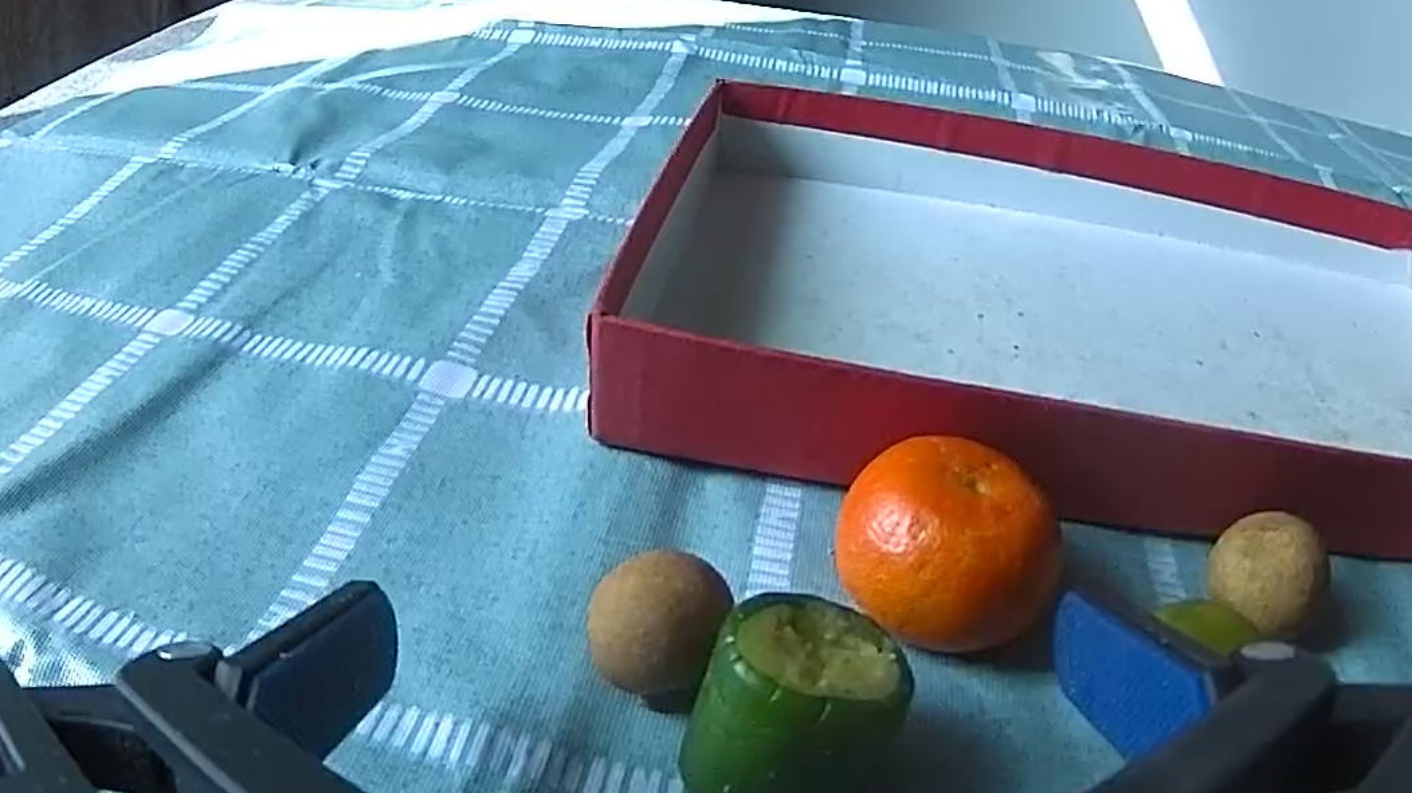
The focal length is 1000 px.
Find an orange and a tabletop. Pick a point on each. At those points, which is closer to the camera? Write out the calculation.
Orange: at (948, 542), depth ≈ 17.0 cm
Tabletop: at (153, 358), depth ≈ 23.3 cm
Compare the depths: 17.0 < 23.3
Closer: orange
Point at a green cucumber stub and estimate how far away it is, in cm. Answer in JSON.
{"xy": [797, 734], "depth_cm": 13.7}
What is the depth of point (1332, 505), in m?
0.198
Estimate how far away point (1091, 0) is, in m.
1.049
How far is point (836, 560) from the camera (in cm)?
18.6
